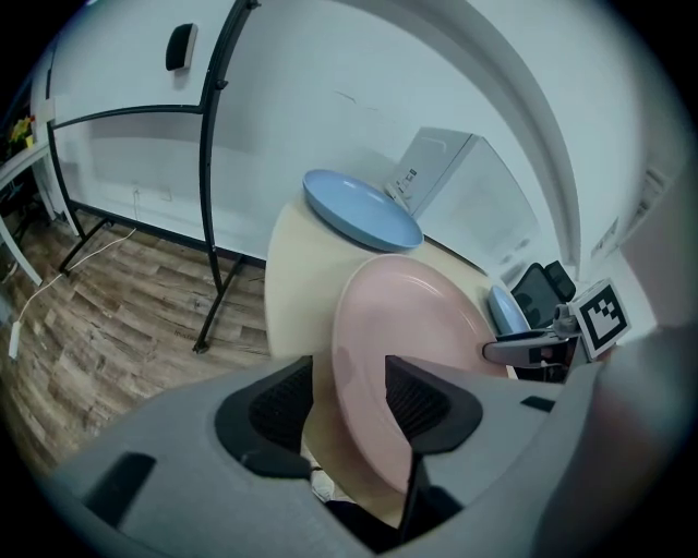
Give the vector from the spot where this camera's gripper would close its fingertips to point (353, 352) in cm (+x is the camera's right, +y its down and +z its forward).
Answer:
(-0.3, 0.9, 1.8)

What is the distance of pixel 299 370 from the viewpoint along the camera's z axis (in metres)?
0.086

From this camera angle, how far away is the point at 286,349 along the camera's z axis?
0.108 m

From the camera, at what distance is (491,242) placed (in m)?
0.378

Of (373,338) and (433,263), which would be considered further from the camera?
(433,263)

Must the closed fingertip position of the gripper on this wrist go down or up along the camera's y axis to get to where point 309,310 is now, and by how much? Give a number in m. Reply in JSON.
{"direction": "up", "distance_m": 0.025}

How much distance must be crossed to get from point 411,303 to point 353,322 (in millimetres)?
87

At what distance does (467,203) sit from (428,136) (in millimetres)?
233

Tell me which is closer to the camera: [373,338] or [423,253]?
[373,338]

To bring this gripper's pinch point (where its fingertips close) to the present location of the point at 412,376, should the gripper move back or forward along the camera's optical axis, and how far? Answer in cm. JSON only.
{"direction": "back", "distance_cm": 3.2}

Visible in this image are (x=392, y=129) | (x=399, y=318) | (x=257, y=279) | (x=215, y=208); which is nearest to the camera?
(x=399, y=318)

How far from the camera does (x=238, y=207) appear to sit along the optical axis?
0.669m

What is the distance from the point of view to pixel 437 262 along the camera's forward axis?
0.346 meters

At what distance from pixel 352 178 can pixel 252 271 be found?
2.720 feet

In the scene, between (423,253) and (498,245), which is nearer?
(423,253)

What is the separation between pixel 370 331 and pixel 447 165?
0.358 metres

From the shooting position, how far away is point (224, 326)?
66.0cm

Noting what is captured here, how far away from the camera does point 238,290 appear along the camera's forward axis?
31.46 inches

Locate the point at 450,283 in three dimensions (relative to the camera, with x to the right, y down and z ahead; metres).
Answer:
(0.150, 0.011, 0.219)

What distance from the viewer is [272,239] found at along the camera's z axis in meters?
0.170

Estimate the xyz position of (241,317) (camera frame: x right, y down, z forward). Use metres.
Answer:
(-0.535, 0.207, 0.727)

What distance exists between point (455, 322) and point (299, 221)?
256 millimetres

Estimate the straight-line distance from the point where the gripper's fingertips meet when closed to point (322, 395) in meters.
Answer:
0.048

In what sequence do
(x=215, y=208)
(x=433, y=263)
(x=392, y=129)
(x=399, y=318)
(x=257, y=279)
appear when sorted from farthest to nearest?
(x=257, y=279)
(x=215, y=208)
(x=392, y=129)
(x=433, y=263)
(x=399, y=318)

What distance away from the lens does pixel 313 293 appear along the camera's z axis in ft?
0.492

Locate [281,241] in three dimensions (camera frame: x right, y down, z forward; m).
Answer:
(-0.074, -0.039, 0.174)

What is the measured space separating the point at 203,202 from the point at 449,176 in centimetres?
62.0
